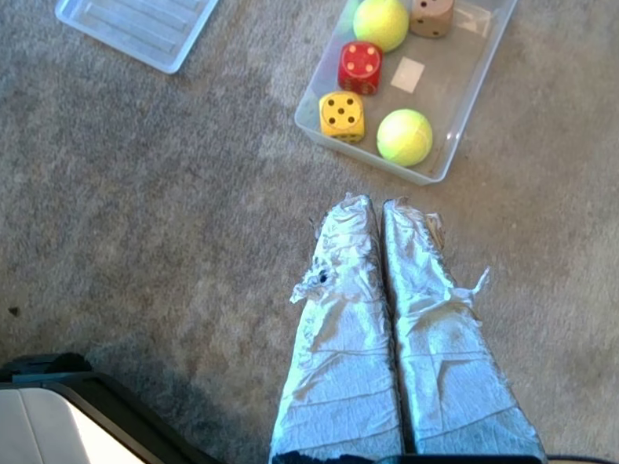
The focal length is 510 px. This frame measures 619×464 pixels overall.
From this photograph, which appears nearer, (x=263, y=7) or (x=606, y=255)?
(x=606, y=255)

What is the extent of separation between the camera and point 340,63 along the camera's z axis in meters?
0.609

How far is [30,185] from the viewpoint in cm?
67.4

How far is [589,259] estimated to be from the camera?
1.984 ft

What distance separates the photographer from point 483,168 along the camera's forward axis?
0.628m

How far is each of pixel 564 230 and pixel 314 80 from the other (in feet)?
1.187

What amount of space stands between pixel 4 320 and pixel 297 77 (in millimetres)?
487

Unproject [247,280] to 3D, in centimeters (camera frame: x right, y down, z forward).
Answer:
(-7.8, 6.1, 63.5)

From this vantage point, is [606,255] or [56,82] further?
[56,82]

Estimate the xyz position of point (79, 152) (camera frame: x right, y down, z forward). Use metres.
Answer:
(-0.300, -0.103, 0.674)

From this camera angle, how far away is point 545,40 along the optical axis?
2.119 feet

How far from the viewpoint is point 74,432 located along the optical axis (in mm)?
376

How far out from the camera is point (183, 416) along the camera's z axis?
0.620 m

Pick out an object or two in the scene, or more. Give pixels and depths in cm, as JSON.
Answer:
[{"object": "white label", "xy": [409, 75], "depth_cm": 64.8}]

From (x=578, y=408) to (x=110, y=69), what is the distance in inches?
28.91

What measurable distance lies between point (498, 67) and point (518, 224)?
207 millimetres

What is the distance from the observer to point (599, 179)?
2.024ft
